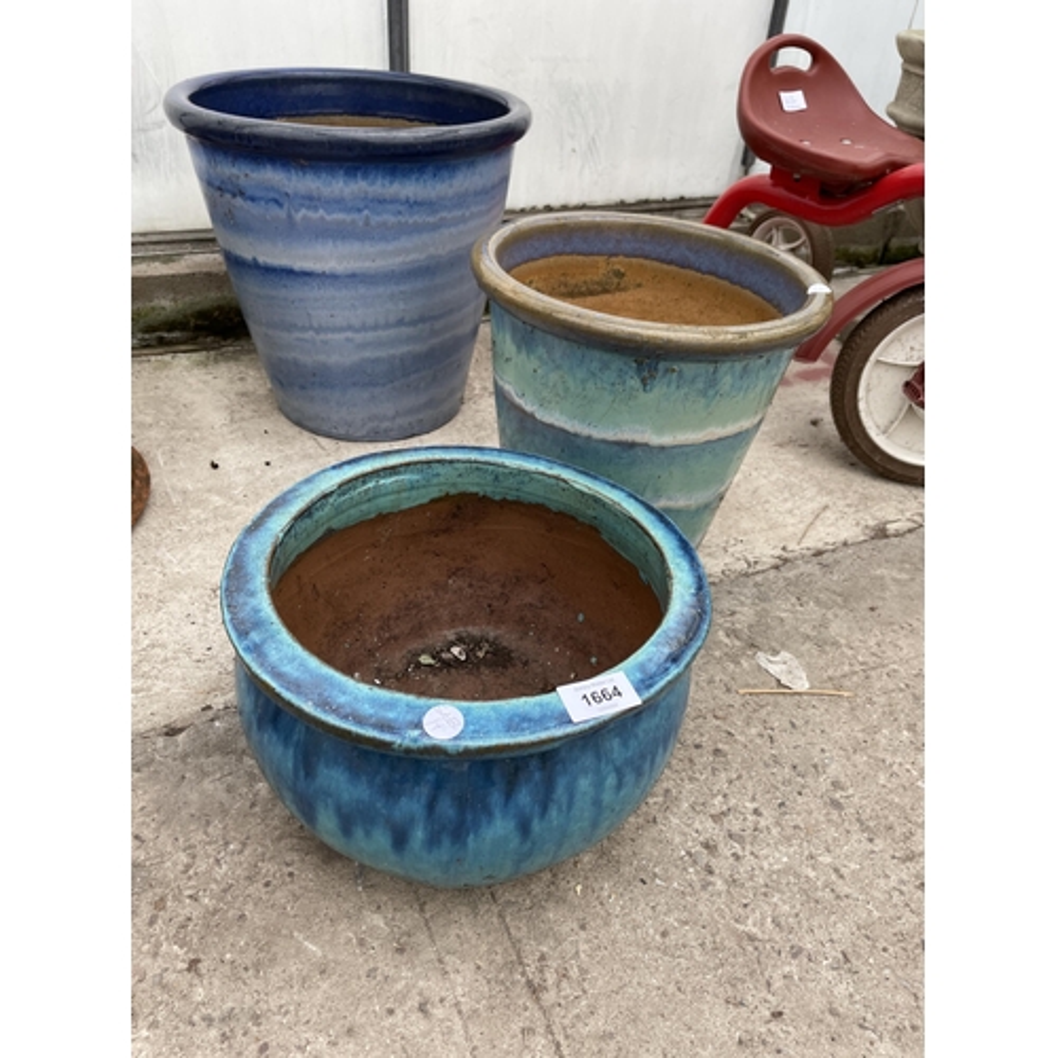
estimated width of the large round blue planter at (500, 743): 314 mm
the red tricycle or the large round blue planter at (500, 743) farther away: The red tricycle
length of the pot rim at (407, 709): 330 mm
